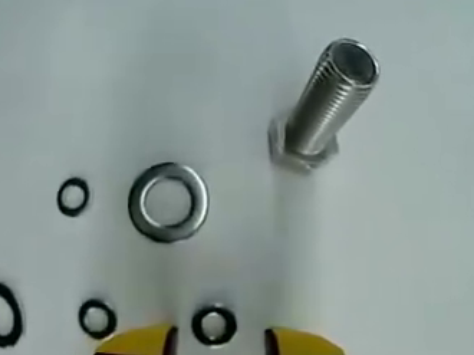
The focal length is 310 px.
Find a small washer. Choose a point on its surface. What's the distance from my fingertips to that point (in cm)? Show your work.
Where the fingertips would meet: pixel (216, 336), depth ≈ 12.5 cm
Small washer: pixel (214, 324), depth ≈ 12.5 cm
Forward = object depth − fingertip depth = 12.5 − 12.5 = 0.0 cm
Right of the fingertips ≈ -0.1 cm
Down from the fingertips ≈ -0.6 cm
Total distance = √(forward² + right² + down²) = √(0.0² + (-0.1)² + (-0.6)²) = 0.6 cm
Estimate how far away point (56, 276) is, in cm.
13.0
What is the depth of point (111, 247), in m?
0.133
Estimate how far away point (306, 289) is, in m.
0.127
